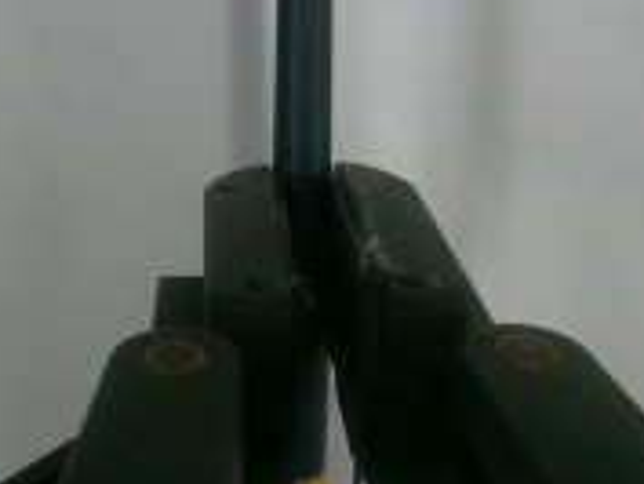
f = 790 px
Has point (56,151) got more than 6 cm of space between it and the camera?

Yes

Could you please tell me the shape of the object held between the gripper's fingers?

Long, thin and straight, like a rod

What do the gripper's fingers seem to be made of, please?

Probably dark plastic or rubber

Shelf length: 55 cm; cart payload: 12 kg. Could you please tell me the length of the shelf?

55 cm

What's the distance from my viewpoint to point (129,96), in centimetres? Leave out the unit.

14.9

Of point (27,289) and the spot located at (307,41), which lies nearer to the camera?

spot located at (307,41)

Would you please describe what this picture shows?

A dark two-fingered gripper is holding an upright, dark bluish stick-like object in front of a plain pale background.

what depth is point (551,169) at
Answer in centimetres. Leave out the unit.

14.7

